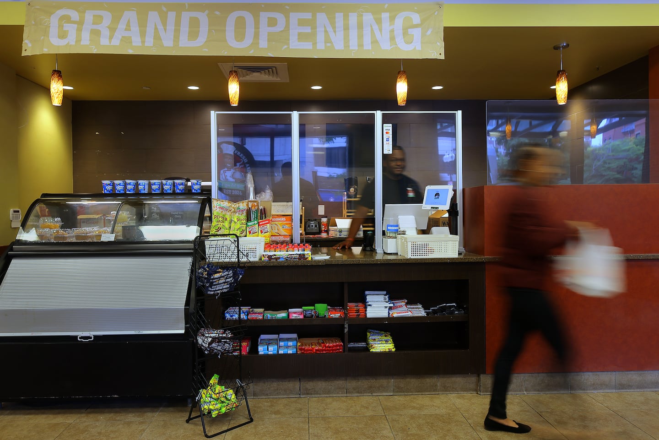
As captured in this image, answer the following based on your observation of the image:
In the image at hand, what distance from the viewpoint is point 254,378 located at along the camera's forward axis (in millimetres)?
3234

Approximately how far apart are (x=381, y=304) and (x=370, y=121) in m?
3.87

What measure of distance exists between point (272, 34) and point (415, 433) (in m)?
2.88

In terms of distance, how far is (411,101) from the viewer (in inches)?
279

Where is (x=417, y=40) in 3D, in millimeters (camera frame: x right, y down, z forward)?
(644, -1316, 3188)

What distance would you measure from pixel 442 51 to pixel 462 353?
89.2 inches

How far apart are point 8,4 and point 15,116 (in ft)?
5.74

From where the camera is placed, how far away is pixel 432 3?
10.5 ft

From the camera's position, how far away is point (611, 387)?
331 centimetres

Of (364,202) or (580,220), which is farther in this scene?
(364,202)

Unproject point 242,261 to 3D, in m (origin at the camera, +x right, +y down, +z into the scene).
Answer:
(-0.65, 0.31, 3.23)

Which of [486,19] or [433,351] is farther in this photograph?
[486,19]

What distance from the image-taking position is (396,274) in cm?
330

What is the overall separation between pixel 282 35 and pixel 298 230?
66.7 inches

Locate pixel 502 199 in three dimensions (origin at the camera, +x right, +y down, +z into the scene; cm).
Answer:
(133, -15, 335)

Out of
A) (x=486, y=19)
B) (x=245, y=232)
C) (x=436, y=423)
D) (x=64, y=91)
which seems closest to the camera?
(x=436, y=423)

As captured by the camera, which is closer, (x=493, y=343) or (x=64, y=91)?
(x=493, y=343)

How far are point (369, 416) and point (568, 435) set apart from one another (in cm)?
123

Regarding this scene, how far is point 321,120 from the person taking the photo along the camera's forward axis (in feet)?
22.2

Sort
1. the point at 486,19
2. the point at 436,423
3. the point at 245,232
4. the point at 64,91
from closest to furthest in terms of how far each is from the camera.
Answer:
1. the point at 436,423
2. the point at 245,232
3. the point at 486,19
4. the point at 64,91

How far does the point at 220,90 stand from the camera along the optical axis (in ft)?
21.1

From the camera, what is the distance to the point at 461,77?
19.2 feet

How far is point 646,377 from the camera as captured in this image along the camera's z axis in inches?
131
